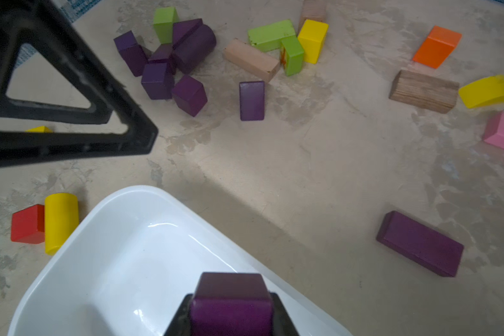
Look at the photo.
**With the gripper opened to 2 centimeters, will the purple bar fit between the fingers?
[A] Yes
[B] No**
B

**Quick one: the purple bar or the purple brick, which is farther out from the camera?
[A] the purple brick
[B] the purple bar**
B

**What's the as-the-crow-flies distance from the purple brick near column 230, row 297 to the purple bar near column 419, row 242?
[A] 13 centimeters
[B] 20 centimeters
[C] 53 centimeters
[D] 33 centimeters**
B

